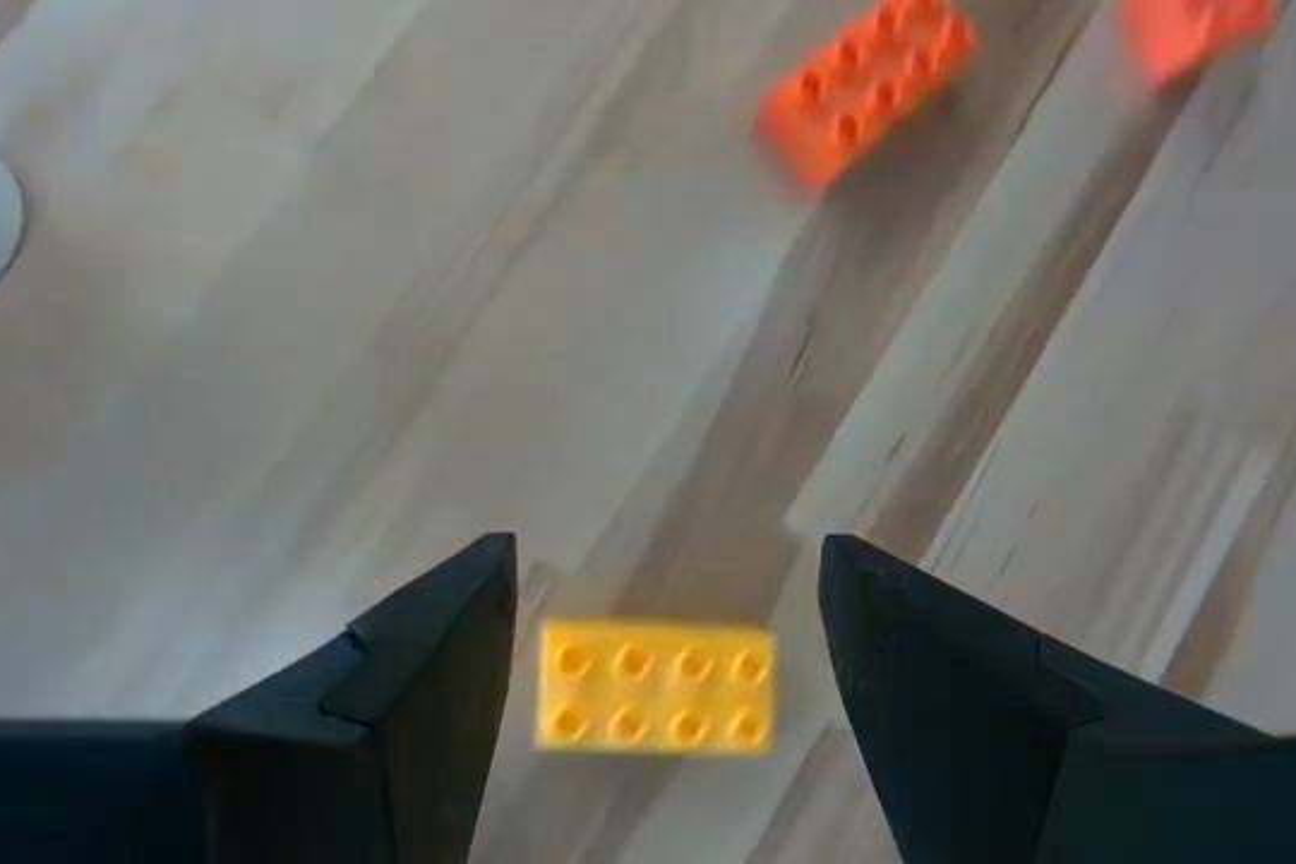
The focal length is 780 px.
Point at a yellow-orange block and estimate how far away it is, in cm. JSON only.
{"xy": [656, 685], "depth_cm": 20.7}
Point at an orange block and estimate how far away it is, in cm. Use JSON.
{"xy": [901, 51], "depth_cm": 22.9}
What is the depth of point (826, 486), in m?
0.239
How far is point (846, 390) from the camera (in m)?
0.242
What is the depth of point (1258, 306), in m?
0.261
